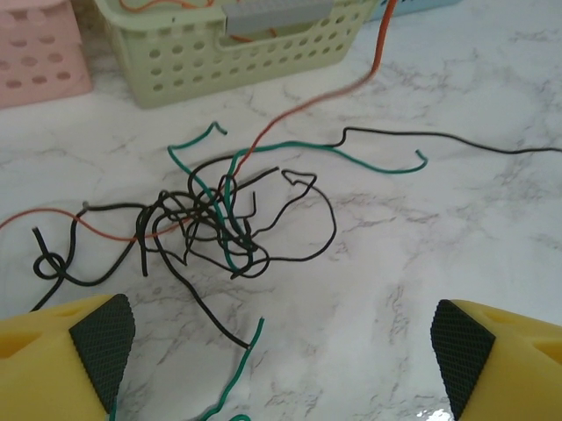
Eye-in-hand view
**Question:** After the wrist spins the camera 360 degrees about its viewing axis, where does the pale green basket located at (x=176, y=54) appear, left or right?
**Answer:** Left

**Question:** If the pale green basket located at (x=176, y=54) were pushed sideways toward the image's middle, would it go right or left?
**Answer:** Right

